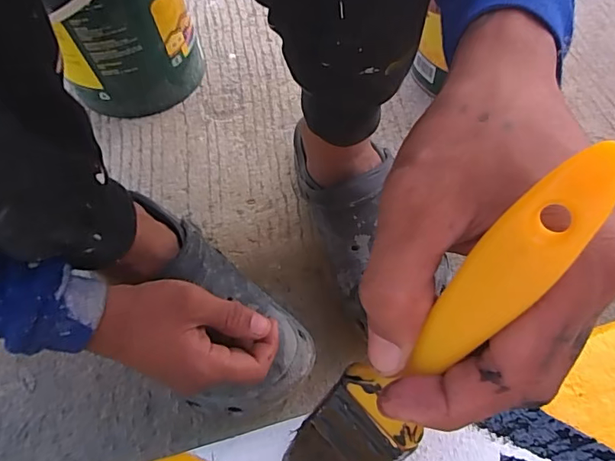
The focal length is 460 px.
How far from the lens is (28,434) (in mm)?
455

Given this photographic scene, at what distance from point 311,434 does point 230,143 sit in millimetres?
442

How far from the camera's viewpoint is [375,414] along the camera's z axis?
16.6cm

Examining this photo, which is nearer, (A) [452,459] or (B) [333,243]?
(A) [452,459]

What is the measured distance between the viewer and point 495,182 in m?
0.129

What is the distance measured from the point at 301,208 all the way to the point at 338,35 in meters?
0.278

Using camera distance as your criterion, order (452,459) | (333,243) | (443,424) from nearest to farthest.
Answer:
(443,424) < (452,459) < (333,243)

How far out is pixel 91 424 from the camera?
1.486ft

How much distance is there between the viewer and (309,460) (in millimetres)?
195

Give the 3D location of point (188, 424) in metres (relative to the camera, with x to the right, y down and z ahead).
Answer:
(-0.104, 0.178, 0.443)

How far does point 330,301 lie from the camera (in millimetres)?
476

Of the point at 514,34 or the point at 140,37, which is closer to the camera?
the point at 514,34

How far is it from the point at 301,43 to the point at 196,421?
0.342 meters

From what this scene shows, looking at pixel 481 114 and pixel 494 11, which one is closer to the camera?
pixel 481 114

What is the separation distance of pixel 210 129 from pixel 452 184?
499 mm

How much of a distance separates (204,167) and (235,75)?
6.16 inches

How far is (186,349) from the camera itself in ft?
1.090

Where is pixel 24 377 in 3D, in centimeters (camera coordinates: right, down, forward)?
(-25.8, 13.7, 47.6)

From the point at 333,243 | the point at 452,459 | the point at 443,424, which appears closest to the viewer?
the point at 443,424

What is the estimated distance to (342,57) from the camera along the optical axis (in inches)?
10.94

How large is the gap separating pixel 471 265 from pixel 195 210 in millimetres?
444

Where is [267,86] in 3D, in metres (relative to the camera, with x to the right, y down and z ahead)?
(-0.048, -0.191, 0.625)

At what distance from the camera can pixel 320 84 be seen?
32.8 cm
